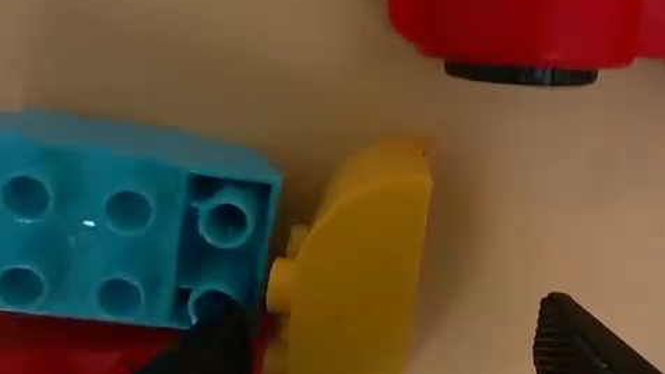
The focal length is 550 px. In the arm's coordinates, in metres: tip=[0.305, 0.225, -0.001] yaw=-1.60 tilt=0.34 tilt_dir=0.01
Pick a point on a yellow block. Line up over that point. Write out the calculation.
Yellow block: at (354, 327)
Going straight down, the gripper lands at: (394, 328)
Gap right in the image: about -0.006 m
Gap up in the image: about 0.004 m
Image right, in the arm's axes = (cos(yaw), sin(yaw)) = (cos(-1.60), sin(-1.60)) = (-0.029, -1.000)
Image up, in the arm's axes = (-sin(yaw), cos(yaw)) = (1.000, -0.029)
Move = gap right * image right + gap up * image up = -0.006 * (-0.029, -1.000) + 0.004 * (1.000, -0.029) = (0.004, 0.006) m
Target = tip + move = (0.305, 0.225) + (0.004, 0.006) = (0.309, 0.231) m
Distance to move = sqrt(0.004^2 + 0.006^2) = 0.007 m
Already lined up (within 0.02 m)? 0.007 < 0.02, so yes
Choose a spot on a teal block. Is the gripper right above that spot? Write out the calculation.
Teal block: at (102, 230)
Going straight down, the gripper lands at: (394, 328)
Gap right in the image: about -0.048 m
Gap up in the image: about 0.019 m
Image right, in the arm's axes = (cos(yaw), sin(yaw)) = (cos(-1.60), sin(-1.60)) = (-0.029, -1.000)
Image up, in the arm's axes = (-sin(yaw), cos(yaw)) = (1.000, -0.029)
Move = gap right * image right + gap up * image up = -0.048 * (-0.029, -1.000) + 0.019 * (1.000, -0.029) = (0.020, 0.047) m
Target = tip + move = (0.305, 0.225) + (0.020, 0.047) = (0.325, 0.272) m
Distance to move = sqrt(0.020^2 + 0.047^2) = 0.051 m
Lined up (within 0.02 m)? 0.051 >= 0.02, so no
